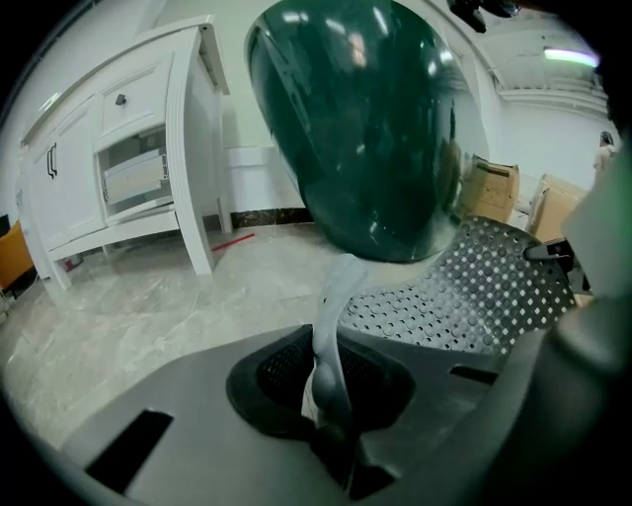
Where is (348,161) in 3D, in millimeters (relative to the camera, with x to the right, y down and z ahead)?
(79, -218, 322)

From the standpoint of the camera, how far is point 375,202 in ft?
1.221

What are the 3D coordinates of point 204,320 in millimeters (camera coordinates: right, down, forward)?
(-226, 141, 252)

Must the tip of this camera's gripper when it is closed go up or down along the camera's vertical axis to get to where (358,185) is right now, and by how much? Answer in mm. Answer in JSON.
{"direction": "up", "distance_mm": 227}

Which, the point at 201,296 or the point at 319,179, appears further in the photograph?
the point at 319,179

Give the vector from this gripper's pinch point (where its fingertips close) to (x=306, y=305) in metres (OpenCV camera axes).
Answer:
(-0.025, 0.060, 0.196)

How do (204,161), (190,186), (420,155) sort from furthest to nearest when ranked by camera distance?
(204,161), (190,186), (420,155)

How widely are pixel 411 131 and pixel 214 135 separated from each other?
791 mm

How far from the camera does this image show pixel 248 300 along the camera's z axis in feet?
1.032

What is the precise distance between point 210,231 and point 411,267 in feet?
3.231

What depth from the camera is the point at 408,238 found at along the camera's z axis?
41.1 cm

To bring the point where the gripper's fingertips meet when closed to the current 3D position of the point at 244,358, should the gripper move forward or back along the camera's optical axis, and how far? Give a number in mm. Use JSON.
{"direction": "back", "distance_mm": 50}

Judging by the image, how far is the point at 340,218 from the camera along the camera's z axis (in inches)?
17.90

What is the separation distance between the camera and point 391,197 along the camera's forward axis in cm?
34.3

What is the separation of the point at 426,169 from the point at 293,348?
0.412 metres

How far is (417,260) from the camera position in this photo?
0.481m

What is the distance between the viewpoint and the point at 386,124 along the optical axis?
0.720 feet

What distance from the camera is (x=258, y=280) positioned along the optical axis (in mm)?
387

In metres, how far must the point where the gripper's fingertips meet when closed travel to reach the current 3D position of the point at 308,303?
0.212

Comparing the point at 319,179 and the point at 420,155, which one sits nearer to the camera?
the point at 420,155

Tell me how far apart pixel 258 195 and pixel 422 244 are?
0.790 meters

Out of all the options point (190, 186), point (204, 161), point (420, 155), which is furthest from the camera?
point (204, 161)

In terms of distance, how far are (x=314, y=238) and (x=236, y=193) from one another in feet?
1.631

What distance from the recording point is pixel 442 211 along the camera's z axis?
1.173 feet

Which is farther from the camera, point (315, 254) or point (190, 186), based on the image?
point (315, 254)

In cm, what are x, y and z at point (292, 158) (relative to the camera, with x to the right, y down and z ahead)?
(-6.5, -27.9, 40.0)

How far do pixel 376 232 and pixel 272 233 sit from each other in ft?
1.635
